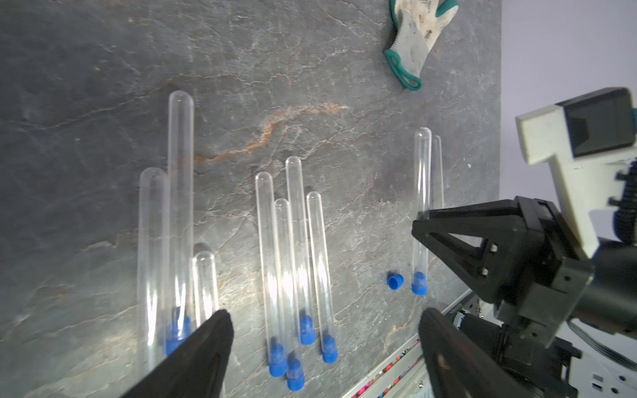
<question>Distance and direction, both horizontal and vertical, from the gripper's aim to the blue stopper at (295, 375)? Use centimetres.</question>
<answer>left: 2.3 cm, then down: 13.7 cm</answer>
<question>Along the line the hand is pointing, how far ahead of the fingertips does the blue stopper at (295, 375) lie? Use centimetres.</question>
<answer>4.9 cm</answer>
